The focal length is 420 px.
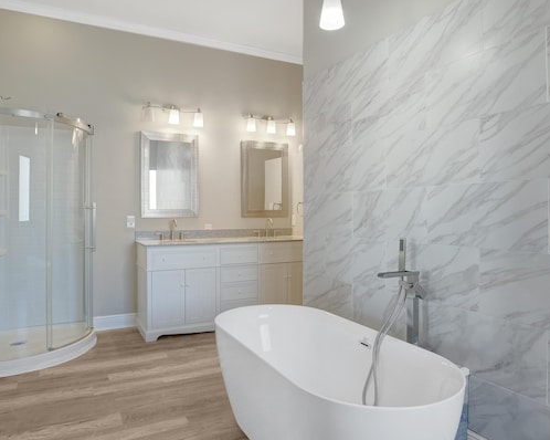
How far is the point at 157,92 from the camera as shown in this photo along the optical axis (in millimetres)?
4217

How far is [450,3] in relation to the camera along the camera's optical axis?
82.4 inches

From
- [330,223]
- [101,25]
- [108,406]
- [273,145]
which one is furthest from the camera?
[273,145]

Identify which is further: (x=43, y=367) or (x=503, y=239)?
(x=43, y=367)

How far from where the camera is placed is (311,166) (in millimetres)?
3157

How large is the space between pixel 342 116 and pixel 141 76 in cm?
232

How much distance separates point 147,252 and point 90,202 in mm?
681

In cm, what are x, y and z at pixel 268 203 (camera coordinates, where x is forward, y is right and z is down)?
(481, -7, -19)

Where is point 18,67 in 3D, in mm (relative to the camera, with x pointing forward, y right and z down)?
(3670, -2269, -1343)

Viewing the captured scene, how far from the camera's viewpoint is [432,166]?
2.20 metres

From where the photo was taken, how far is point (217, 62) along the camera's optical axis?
4.50 meters

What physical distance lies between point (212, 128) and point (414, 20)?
262cm

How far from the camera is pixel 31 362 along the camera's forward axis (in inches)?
120

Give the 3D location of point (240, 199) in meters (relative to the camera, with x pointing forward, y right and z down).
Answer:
(4.67, -0.38, -0.23)

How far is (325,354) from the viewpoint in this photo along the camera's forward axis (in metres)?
2.40

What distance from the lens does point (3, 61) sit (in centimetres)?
362

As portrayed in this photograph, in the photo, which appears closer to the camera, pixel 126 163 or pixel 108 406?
pixel 108 406

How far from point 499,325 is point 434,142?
0.92m

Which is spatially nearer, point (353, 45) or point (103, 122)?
point (353, 45)

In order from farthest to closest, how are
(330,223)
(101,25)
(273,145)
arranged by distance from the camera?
(273,145) → (101,25) → (330,223)

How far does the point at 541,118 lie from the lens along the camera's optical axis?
171 centimetres

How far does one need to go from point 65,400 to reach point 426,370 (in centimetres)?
211

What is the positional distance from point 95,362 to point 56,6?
10.1 ft
